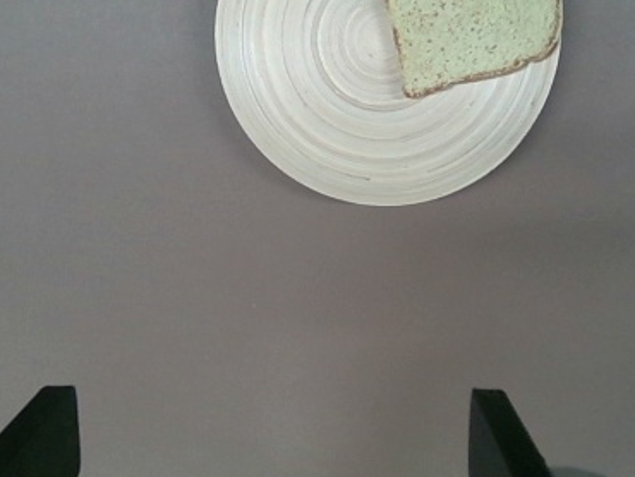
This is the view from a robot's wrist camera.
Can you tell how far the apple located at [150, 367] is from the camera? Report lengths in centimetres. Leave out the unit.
Not in frame.

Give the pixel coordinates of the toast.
[471, 16]

